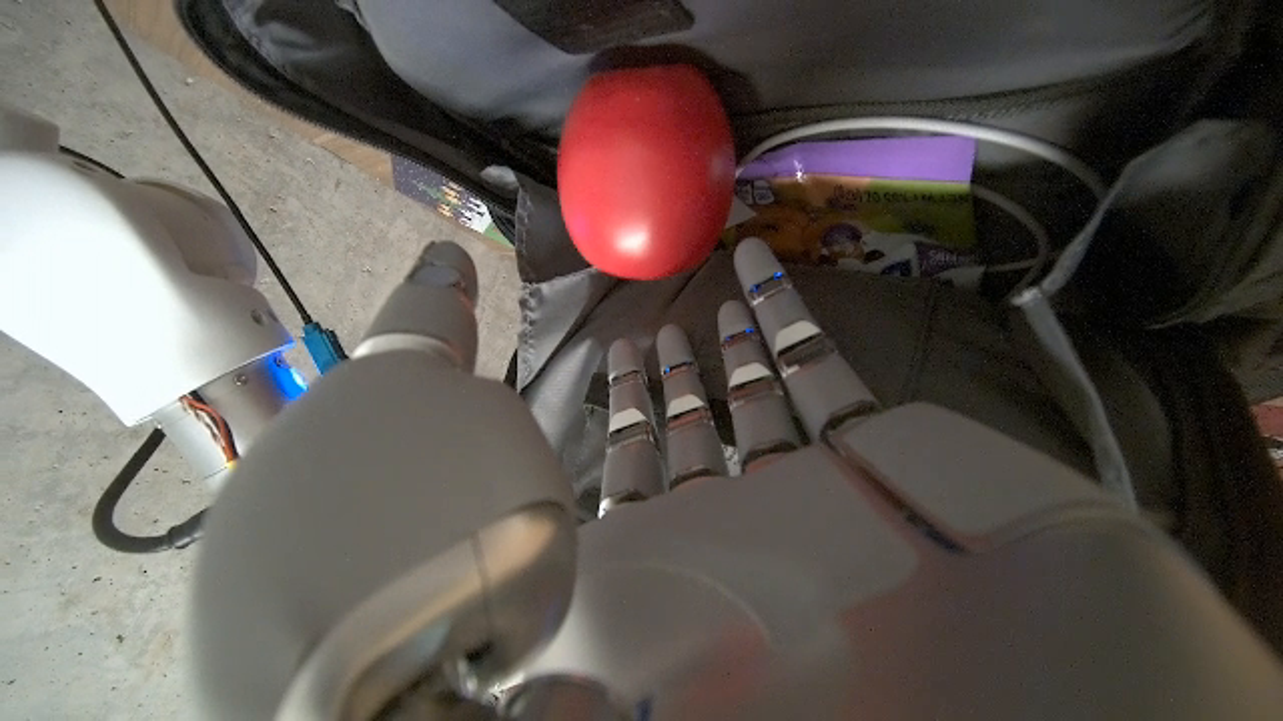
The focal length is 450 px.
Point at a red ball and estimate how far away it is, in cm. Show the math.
Location: (648, 147)
Edge pixels: (558, 181), (734, 166)
Apparent size = √((734 − 558)² + (181 − 166)²) = 177 px
True size ≈ 6.9 cm
Depth = focal length × true size ÷ apparent size = 450 × 6.9 ÷ 177 = 17.5 cm
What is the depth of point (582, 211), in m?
0.176
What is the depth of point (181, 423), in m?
0.204
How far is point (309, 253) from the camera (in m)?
0.703
